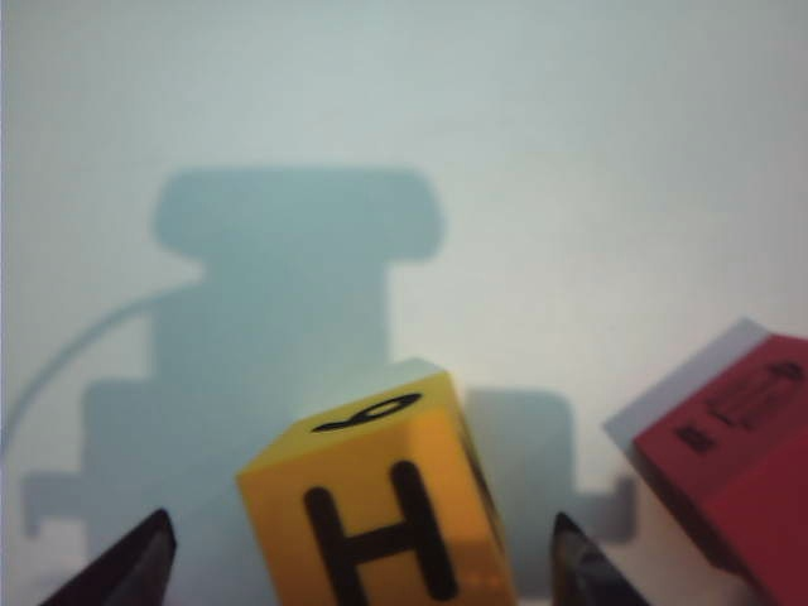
How far are you from the block at [369, 504]? Measure from the fingertips. In centimeters, please.
-> 2.1 cm.
